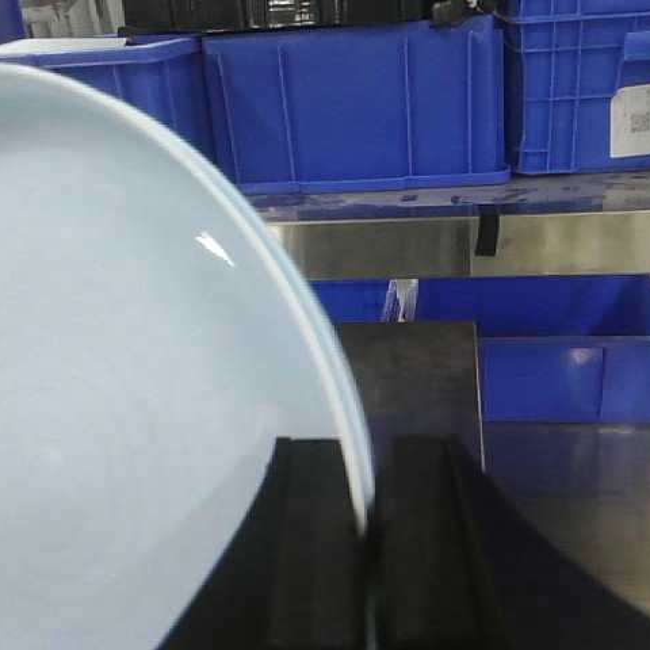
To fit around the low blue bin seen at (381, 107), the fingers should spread 17 centimeters.
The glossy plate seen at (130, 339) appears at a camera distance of 17 centimeters.
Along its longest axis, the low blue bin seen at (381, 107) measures 32 centimeters.
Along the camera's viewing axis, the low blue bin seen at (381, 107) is 73 centimeters out.
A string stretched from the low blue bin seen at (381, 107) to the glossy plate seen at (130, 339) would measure 61 centimeters.
